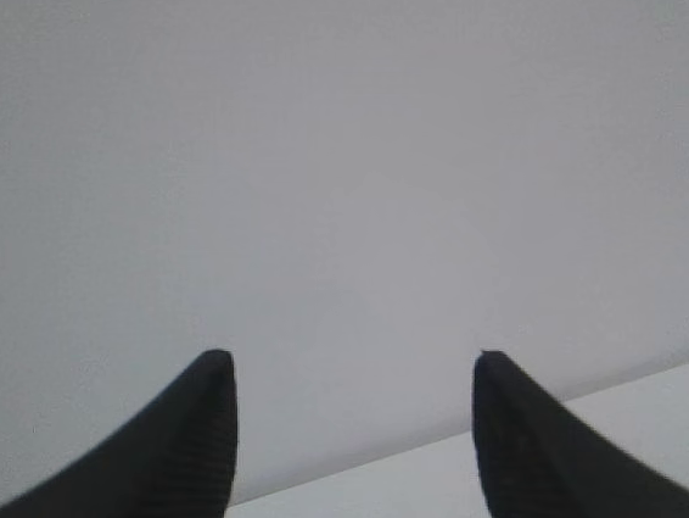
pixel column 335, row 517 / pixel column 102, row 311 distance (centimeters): 28.1
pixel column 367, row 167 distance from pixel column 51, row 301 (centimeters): 29.4
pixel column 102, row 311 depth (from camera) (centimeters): 52.9
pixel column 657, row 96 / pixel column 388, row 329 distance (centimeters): 32.3
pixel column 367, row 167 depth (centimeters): 51.7
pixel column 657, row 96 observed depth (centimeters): 53.7
